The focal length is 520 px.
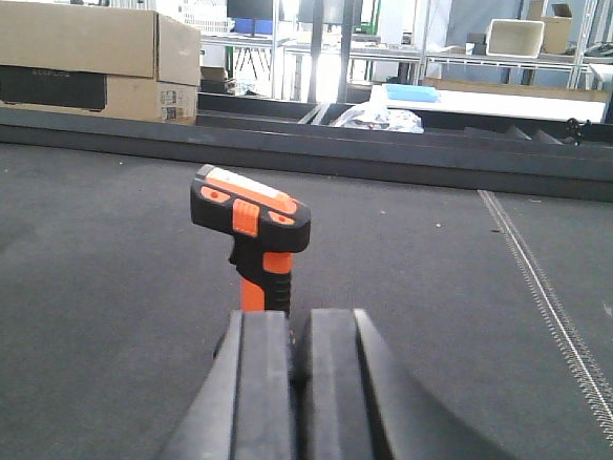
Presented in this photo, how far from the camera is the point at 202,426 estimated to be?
8.2 cm

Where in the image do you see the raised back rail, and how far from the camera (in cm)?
[381,148], 101.4 cm

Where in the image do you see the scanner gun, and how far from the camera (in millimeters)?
(253, 235), 414 millimeters

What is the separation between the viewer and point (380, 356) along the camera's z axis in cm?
9.9

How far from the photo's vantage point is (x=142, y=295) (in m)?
0.600

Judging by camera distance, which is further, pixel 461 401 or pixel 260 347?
pixel 461 401

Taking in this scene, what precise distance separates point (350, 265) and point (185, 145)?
0.536 meters

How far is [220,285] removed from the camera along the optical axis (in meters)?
0.633

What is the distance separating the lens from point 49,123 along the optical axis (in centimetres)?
109.9

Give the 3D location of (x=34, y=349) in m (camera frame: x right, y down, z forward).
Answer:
(-0.260, 0.113, 0.501)

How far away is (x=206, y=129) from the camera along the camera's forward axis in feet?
3.462

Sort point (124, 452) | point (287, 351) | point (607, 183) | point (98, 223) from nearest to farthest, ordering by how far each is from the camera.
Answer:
point (287, 351) → point (124, 452) → point (98, 223) → point (607, 183)

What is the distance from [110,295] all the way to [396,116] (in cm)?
130.8

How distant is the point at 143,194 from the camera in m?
0.893

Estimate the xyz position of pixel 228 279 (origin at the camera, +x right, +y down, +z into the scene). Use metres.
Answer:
(-0.097, 0.061, 0.645)

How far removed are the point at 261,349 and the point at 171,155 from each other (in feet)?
3.421

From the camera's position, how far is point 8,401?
43.6 centimetres

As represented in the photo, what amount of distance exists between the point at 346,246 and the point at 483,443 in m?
0.677

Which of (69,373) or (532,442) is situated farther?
(69,373)
